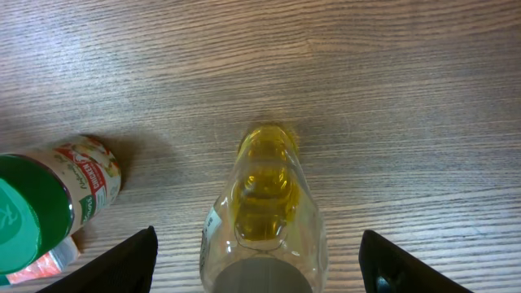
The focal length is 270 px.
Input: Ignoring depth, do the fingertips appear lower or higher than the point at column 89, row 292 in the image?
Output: Higher
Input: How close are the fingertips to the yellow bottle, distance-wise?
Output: 0.021m
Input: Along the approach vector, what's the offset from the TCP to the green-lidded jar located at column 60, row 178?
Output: 0.066m
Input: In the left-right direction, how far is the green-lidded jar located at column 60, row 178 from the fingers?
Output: Left 0.122m
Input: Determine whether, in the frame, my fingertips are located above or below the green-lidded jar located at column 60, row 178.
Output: Below
